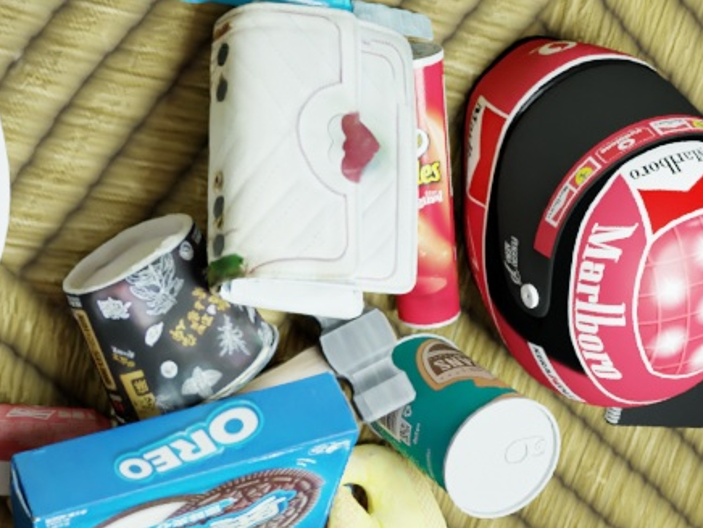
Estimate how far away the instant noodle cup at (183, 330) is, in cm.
106.4
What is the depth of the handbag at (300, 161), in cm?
102.5
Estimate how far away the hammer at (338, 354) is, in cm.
114.0
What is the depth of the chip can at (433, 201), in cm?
113.9
